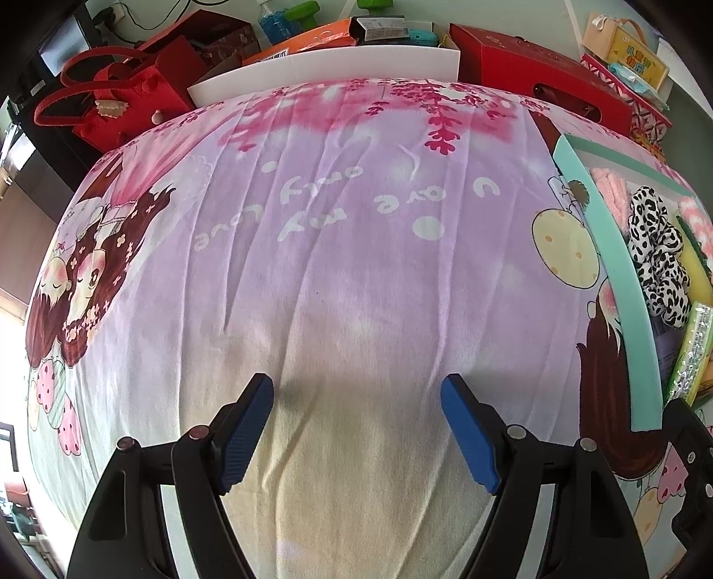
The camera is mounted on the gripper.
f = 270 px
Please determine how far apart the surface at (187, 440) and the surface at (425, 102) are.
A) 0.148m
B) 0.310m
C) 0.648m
B)

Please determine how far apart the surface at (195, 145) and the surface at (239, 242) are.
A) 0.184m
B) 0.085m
A)

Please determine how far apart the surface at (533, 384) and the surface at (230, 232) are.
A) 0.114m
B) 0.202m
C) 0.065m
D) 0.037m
B)

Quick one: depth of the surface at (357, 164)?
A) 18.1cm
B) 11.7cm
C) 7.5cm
A)

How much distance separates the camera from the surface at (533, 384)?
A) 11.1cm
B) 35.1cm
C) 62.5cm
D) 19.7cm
A)

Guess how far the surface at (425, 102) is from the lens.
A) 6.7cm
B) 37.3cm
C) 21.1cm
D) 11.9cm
C)

